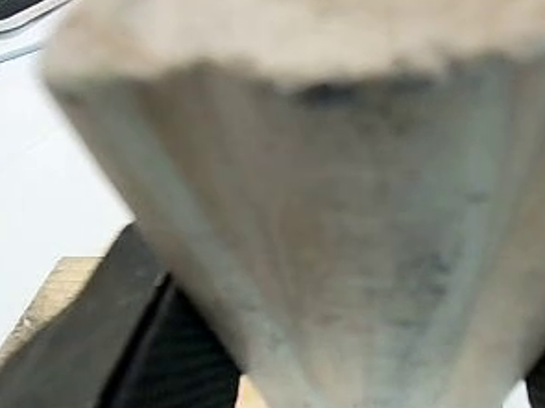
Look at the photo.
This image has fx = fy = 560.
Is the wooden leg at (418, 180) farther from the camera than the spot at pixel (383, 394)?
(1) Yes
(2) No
2
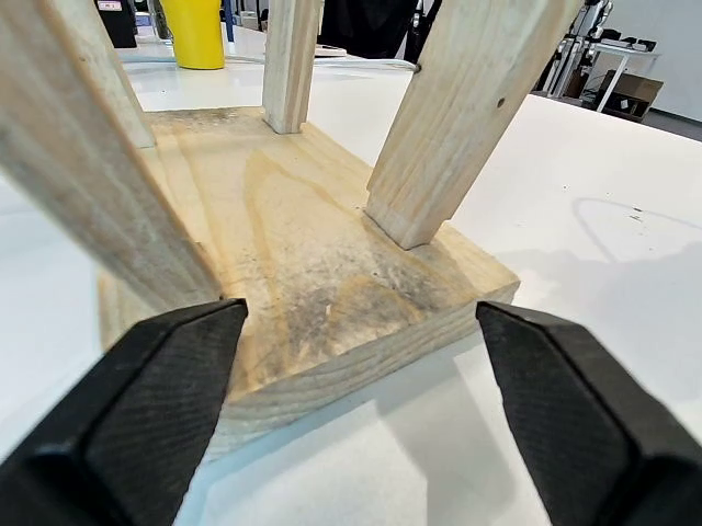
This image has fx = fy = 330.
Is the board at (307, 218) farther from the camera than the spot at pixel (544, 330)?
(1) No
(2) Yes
2
